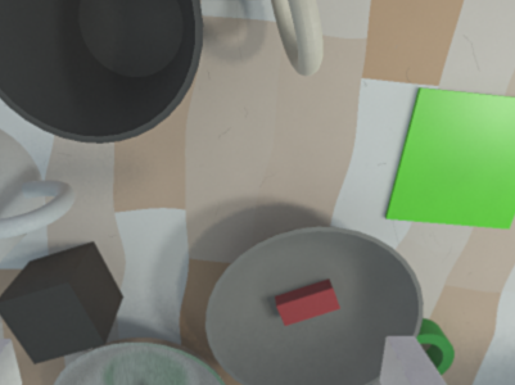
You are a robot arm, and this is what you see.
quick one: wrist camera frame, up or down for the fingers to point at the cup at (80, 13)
up
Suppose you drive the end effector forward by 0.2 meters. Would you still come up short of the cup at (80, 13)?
nope
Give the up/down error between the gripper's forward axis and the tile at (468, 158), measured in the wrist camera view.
up: 0.006 meters
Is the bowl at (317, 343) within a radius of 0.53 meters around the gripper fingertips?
yep
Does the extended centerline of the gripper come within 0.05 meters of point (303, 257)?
nope
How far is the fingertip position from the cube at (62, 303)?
0.176 meters
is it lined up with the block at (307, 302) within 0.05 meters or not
nope
